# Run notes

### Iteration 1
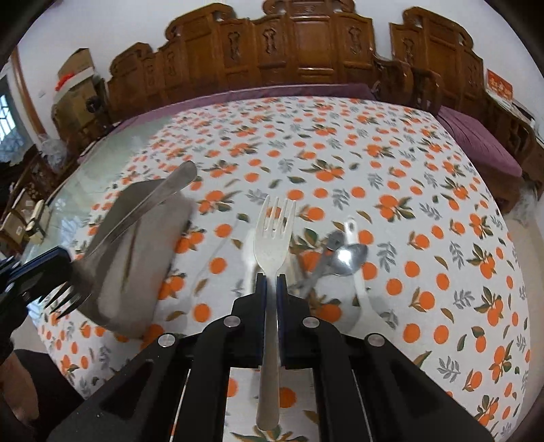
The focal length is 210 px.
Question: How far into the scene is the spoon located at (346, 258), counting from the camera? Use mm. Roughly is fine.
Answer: Around 201mm


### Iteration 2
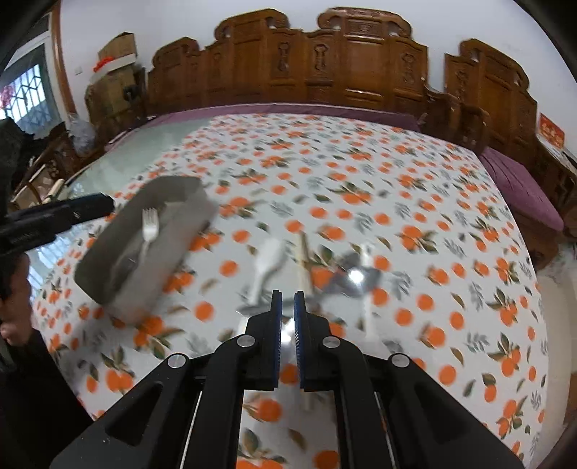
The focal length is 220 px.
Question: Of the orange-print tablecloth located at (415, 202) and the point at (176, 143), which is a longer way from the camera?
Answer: The point at (176, 143)

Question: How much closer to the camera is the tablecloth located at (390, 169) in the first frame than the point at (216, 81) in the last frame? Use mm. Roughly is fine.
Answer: 871mm

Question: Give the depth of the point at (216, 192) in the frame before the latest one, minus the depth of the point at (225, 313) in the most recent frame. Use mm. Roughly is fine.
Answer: 97mm

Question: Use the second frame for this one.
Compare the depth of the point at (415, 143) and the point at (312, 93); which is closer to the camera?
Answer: The point at (415, 143)

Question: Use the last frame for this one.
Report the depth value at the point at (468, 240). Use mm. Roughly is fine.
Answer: Around 242mm

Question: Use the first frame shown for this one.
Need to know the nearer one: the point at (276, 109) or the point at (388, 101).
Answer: The point at (276, 109)

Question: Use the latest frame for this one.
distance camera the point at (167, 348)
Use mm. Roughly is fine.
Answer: Around 182mm

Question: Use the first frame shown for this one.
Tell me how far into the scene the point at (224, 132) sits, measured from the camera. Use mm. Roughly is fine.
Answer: Around 432mm

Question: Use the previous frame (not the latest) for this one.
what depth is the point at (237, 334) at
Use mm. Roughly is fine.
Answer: Around 75mm

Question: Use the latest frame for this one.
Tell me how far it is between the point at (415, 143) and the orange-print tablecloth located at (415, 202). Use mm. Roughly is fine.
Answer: Around 270mm

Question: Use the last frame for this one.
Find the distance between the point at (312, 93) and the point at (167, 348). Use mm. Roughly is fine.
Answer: Around 1304mm

